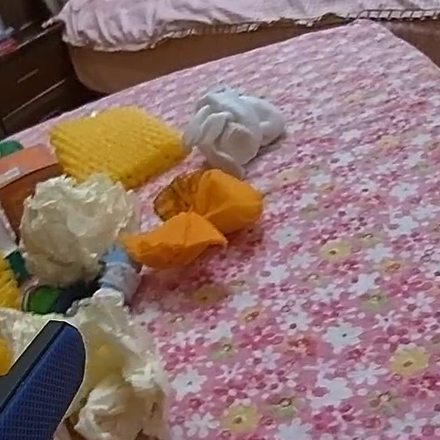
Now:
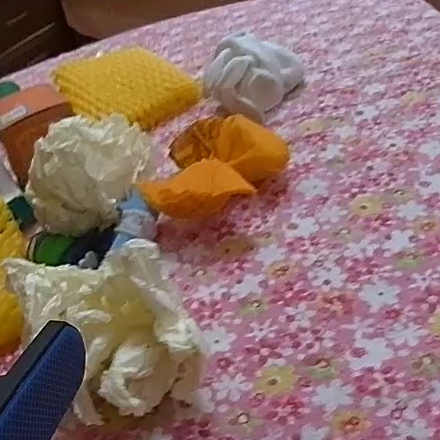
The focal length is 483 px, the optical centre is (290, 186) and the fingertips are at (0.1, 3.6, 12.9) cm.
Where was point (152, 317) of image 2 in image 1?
[121, 360]
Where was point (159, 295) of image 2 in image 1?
[125, 340]
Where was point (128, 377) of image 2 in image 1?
[99, 414]
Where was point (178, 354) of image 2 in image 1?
[143, 393]
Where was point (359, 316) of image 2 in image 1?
[322, 357]
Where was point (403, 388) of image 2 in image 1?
[361, 425]
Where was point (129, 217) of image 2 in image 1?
[112, 269]
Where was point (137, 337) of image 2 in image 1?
[111, 378]
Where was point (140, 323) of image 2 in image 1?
[114, 366]
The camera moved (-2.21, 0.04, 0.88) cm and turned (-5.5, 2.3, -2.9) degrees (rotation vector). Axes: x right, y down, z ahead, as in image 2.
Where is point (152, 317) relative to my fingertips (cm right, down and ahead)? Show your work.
Match in image 1: (121, 360)
Lens distortion: too large to triangulate
Depth by eye ≈ 13.7 cm
Right of the camera ≈ -4.1 cm
Down from the camera ≈ 3.9 cm
Offset = (right, down, depth) - fingertips = (-4.1, 3.9, 13.7) - (0.1, 3.6, 12.9) = (-4.2, 0.3, 0.8) cm
Between the fingers? maybe
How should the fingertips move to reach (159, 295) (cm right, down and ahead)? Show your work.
Match in image 1: (125, 340)
Lens distortion: too large to triangulate
Depth by eye ≈ 13.4 cm
Right of the camera ≈ -3.8 cm
Down from the camera ≈ 3.2 cm
Offset = (right, down, depth) - fingertips = (-3.8, 3.2, 13.4) - (0.1, 3.6, 12.9) = (-3.9, -0.4, 0.5) cm
Between the fingers? maybe
